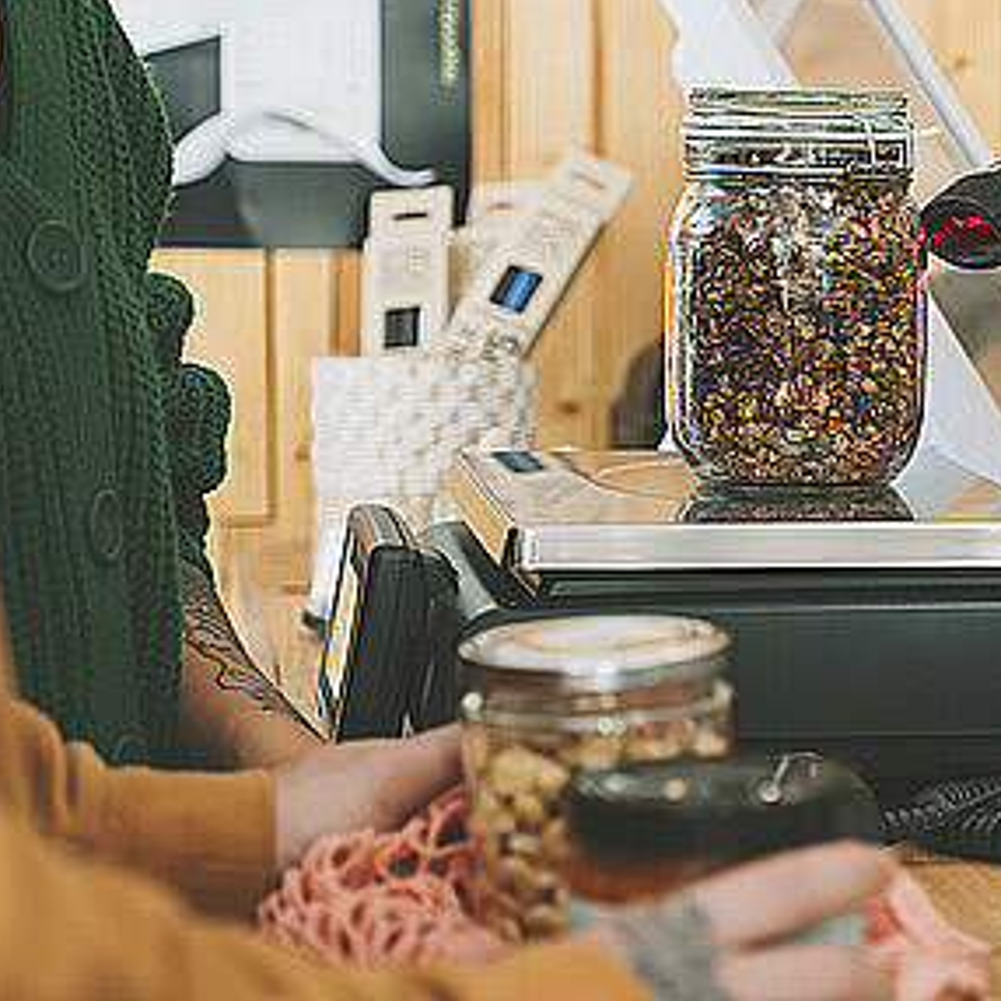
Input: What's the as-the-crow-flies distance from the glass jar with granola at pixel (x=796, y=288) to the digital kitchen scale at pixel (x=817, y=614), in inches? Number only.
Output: 5.7
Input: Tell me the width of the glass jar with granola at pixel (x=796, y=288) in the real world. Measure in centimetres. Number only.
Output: 10.4
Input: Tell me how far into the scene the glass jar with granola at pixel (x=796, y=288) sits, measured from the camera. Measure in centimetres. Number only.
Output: 146.7
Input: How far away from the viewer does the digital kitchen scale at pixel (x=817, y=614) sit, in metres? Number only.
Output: 1.402
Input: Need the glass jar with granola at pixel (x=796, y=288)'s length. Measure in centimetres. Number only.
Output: 16.2
